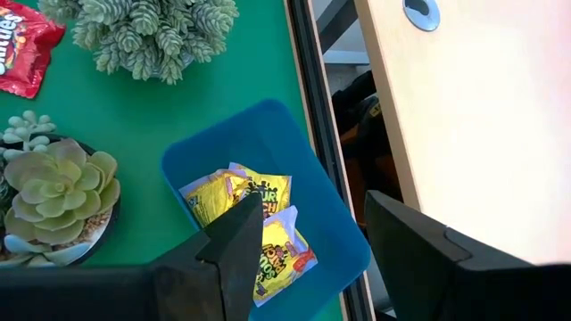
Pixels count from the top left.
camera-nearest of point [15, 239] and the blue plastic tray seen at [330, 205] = point [15, 239]
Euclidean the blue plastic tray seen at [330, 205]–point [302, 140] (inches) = 3
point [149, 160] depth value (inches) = 11
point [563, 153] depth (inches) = 20
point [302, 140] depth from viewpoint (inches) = 11
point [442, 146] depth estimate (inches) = 16
